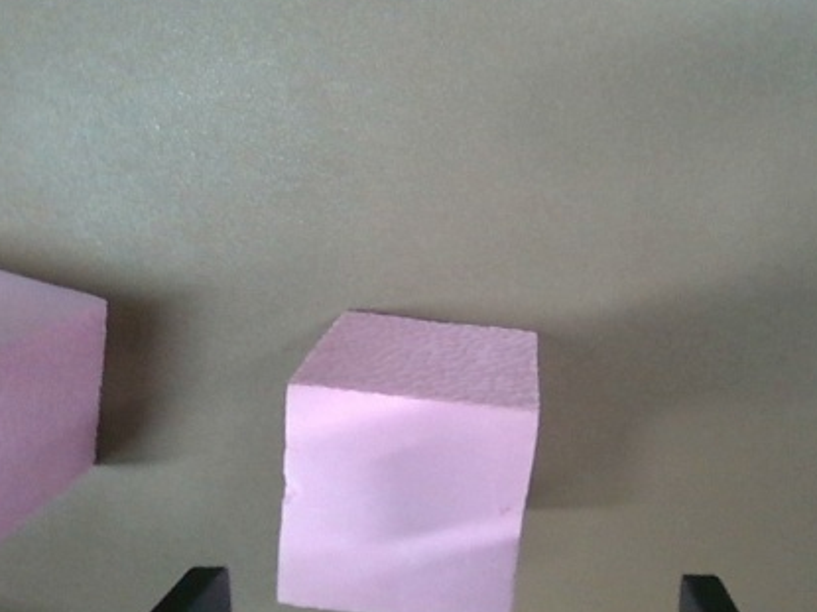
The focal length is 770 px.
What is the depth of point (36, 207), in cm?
22.8
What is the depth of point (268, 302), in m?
0.23
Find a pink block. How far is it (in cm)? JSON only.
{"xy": [412, 414], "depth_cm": 17.8}
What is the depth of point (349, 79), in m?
0.21
